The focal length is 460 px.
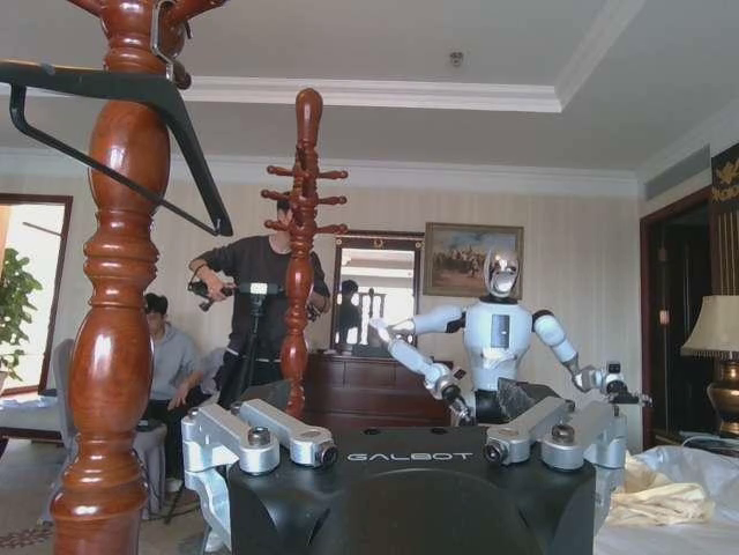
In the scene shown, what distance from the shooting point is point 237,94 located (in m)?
2.962

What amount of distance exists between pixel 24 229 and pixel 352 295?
3113 mm

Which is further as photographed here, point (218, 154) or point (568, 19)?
point (218, 154)

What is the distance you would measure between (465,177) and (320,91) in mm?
1524

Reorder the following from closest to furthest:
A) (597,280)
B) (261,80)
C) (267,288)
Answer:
1. (267,288)
2. (261,80)
3. (597,280)

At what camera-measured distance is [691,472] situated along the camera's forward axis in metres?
1.477

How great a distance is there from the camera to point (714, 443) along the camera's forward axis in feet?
7.107

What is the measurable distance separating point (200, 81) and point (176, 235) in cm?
143.3

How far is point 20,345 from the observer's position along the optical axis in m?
4.098

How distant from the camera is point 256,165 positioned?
396.8cm

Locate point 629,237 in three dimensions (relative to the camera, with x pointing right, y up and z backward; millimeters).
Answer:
(2144, 386, -3774)

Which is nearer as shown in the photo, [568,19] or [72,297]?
[568,19]

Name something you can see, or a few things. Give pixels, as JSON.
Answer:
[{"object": "clothes hanger", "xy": [114, 110]}]

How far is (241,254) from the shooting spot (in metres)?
2.342

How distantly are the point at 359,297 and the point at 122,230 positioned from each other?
10.745 ft

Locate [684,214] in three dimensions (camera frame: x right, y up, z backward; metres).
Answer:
(2.260, 0.504, -3.278)

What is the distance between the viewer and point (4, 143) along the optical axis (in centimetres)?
399.8

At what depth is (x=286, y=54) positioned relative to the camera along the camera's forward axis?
8.762 feet
